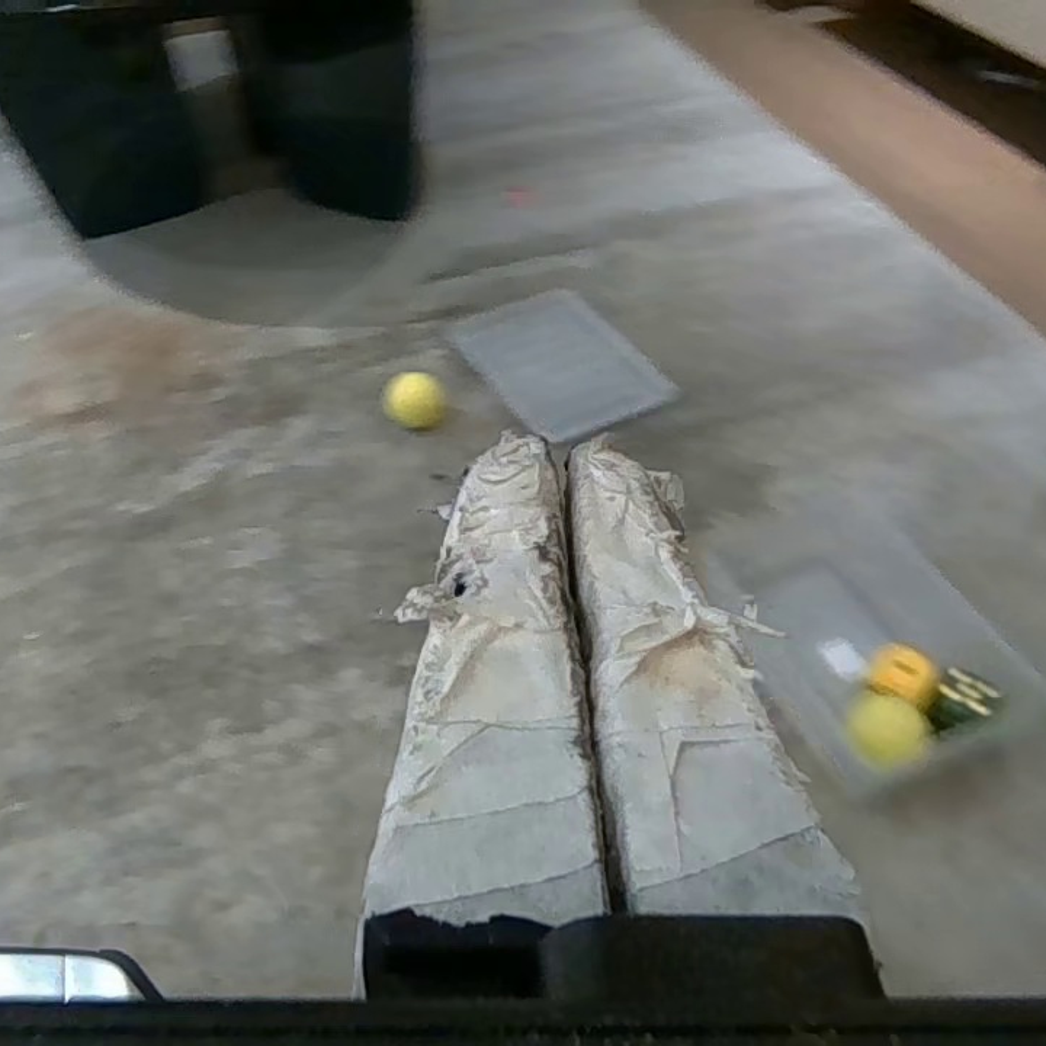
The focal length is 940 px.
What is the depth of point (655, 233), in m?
1.407
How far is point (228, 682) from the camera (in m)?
0.887
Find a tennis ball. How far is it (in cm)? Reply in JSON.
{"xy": [891, 731], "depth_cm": 74.6}
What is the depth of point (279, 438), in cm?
112.5
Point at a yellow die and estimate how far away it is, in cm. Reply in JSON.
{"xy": [904, 673], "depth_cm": 78.6}
